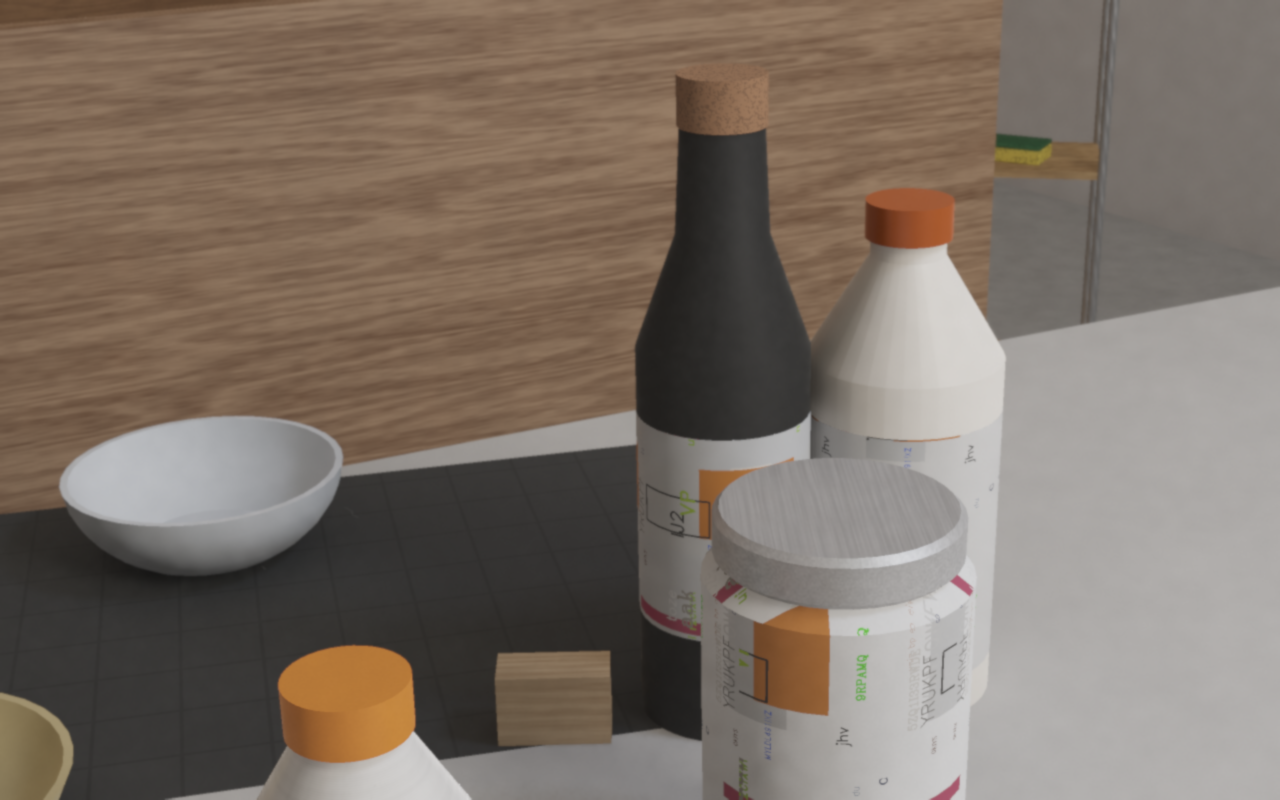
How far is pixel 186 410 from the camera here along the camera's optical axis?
1221 mm

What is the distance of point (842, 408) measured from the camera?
0.629m

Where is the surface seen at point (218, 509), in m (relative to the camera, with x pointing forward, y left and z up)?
(0.836, 0.190, -0.049)

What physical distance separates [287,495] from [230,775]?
21.2 cm

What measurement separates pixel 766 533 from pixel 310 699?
14.0 centimetres

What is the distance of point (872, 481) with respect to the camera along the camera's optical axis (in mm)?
528

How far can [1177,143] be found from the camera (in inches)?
164.89

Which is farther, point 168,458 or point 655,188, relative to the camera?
point 655,188

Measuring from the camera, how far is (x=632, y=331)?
1348 mm

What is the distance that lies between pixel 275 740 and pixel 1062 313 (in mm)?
3227

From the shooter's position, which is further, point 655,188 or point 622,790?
point 655,188

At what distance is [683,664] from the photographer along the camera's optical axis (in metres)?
0.645

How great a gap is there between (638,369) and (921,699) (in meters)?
0.174

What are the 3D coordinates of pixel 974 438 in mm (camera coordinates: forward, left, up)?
(630, -114, -13)

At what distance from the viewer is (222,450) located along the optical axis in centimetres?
84.7

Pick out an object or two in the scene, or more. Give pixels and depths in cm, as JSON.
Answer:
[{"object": "bottle", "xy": [710, 370], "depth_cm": 60.3}, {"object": "jar", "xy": [836, 635], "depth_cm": 48.5}]

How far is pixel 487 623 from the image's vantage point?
0.738 metres
